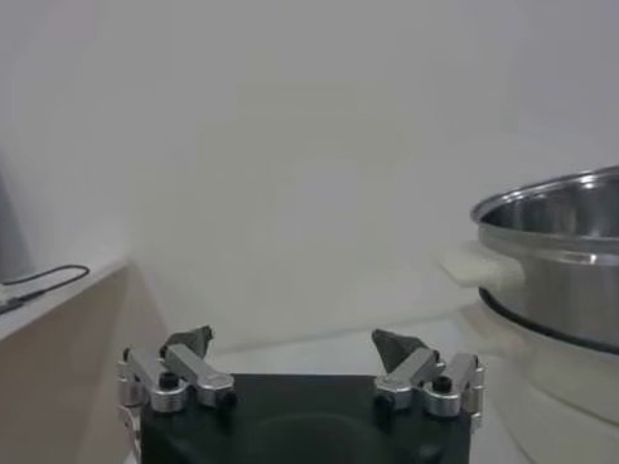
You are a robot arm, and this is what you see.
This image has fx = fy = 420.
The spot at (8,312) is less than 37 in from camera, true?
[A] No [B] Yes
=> [B] Yes
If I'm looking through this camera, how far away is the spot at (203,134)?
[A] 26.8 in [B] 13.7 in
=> [A] 26.8 in
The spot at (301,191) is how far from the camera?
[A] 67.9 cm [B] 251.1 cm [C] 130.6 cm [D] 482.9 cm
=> [A] 67.9 cm
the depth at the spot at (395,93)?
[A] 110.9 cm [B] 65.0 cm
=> [B] 65.0 cm
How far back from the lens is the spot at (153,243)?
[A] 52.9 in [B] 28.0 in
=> [B] 28.0 in
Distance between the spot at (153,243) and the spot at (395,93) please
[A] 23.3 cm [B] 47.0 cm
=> [B] 47.0 cm
